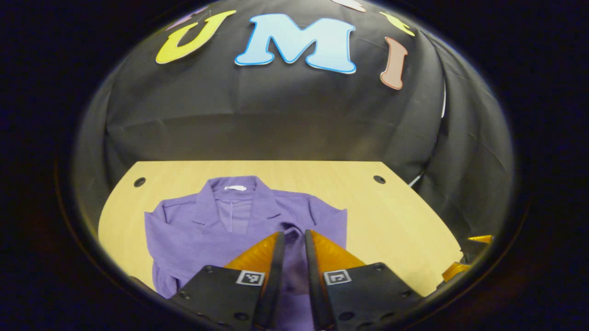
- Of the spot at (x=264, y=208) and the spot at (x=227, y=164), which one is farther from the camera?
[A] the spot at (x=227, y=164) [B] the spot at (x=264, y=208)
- A
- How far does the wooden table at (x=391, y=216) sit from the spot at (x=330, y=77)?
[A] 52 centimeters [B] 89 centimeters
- A
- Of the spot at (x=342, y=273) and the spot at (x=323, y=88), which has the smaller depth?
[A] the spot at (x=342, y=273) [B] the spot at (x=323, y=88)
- A
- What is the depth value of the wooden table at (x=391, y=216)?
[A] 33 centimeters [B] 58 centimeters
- A
